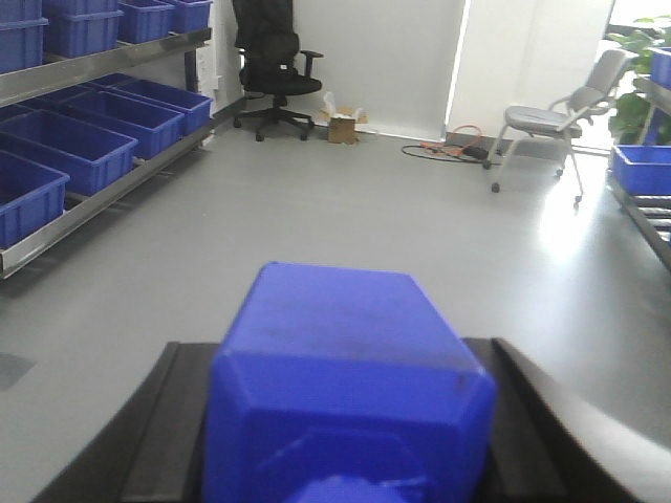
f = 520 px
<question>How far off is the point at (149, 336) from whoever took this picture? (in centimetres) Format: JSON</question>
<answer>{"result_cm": 169.1}</answer>
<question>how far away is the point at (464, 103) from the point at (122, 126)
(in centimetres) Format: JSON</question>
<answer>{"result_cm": 236.1}</answer>
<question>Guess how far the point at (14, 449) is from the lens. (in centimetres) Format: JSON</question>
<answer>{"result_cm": 127.7}</answer>
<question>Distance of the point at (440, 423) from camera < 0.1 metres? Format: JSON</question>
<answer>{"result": true}</answer>
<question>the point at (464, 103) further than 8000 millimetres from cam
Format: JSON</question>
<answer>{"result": false}</answer>
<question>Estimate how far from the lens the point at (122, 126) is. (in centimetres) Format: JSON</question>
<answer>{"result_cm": 244.9}</answer>
